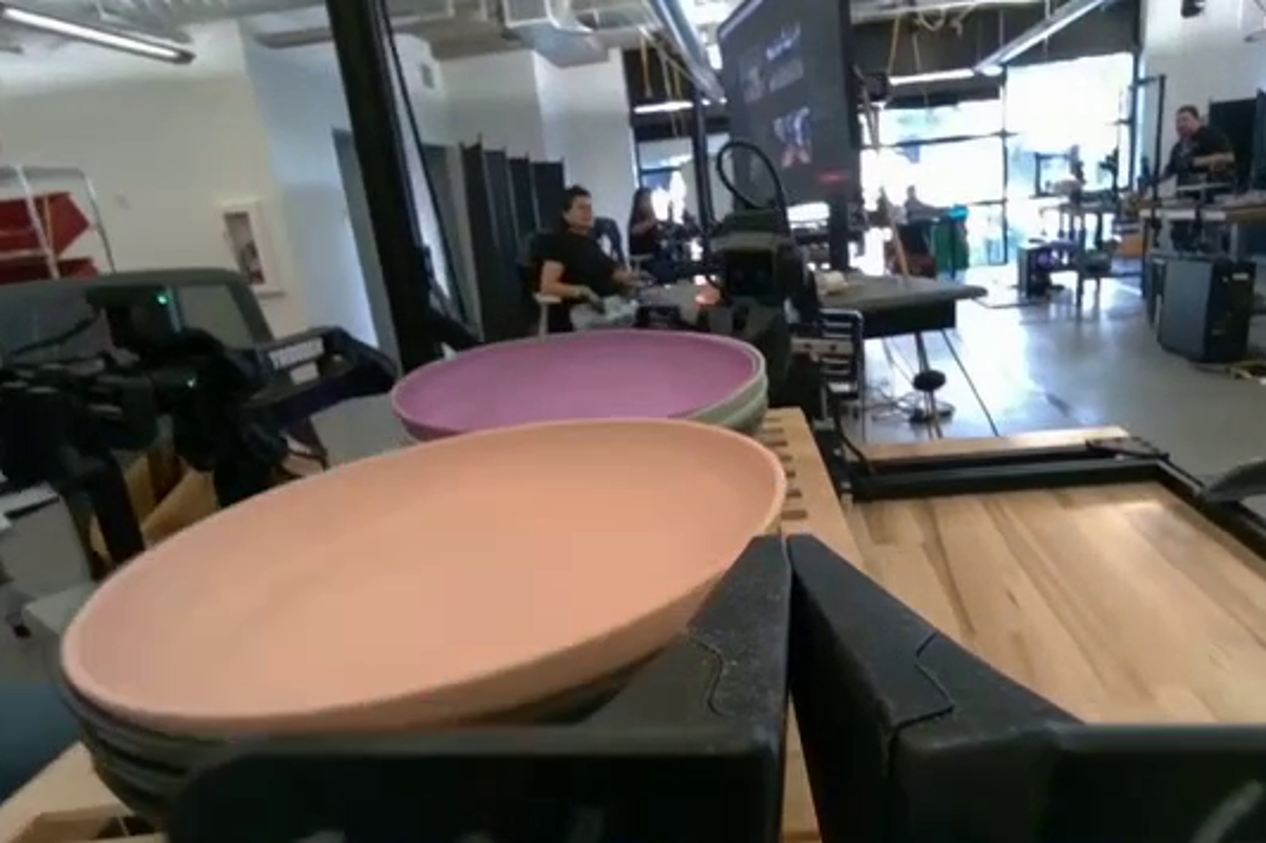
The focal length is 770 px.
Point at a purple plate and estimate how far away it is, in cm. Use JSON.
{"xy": [616, 371], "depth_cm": 48.6}
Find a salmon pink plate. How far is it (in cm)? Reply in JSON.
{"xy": [457, 578], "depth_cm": 26.5}
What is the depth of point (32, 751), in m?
0.696
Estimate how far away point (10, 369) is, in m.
0.661
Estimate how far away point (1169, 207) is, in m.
5.210
